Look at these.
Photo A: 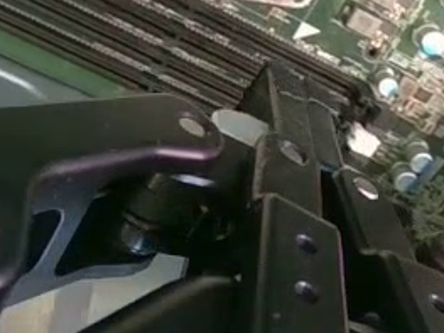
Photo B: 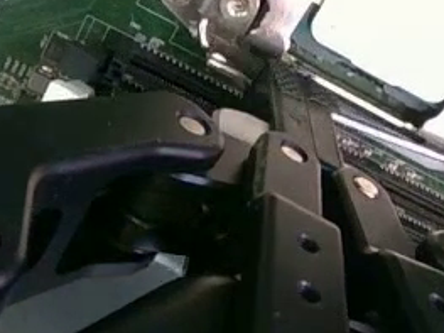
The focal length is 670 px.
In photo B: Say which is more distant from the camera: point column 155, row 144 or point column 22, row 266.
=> Point column 155, row 144, by depth.
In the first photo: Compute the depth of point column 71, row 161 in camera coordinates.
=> Looks like 8.9 cm.
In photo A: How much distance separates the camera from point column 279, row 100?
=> Roughly 14.3 cm.
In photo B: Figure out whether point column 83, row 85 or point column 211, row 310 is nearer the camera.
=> Point column 211, row 310, it seems.
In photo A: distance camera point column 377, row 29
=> The depth is 21.2 cm.
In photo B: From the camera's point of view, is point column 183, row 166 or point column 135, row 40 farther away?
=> The more distant is point column 135, row 40.
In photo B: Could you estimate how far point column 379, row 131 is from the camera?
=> About 16.6 cm from the camera.
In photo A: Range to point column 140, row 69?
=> Estimated at 21.8 cm.
